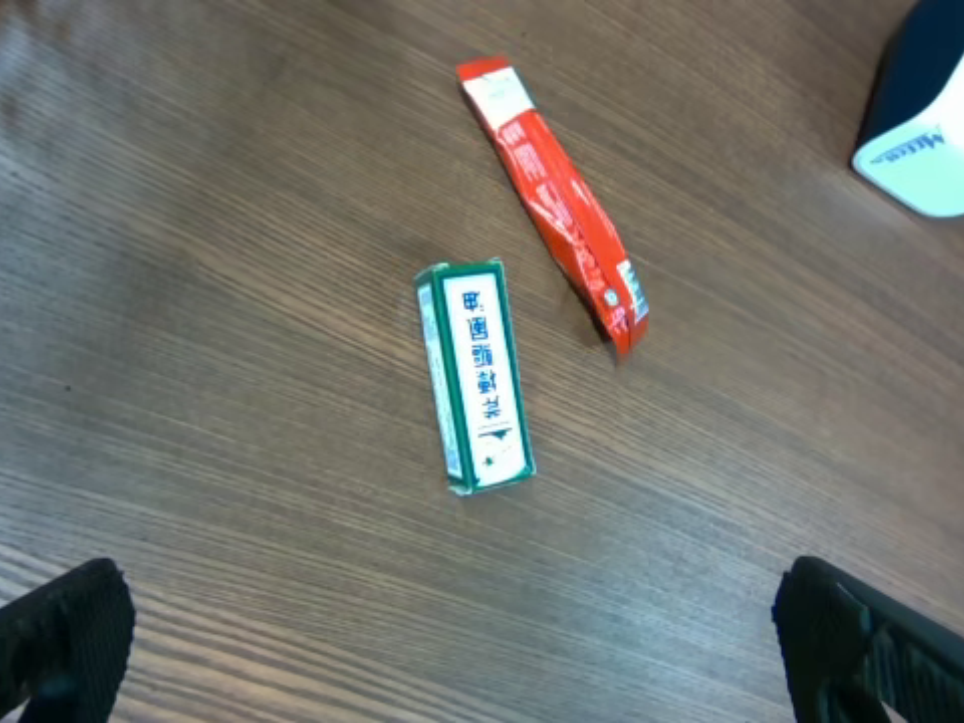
left/right shift for the green packet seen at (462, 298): 2 mm to the right
jaw tips to the green packet forward along the gripper's axis: 184 mm
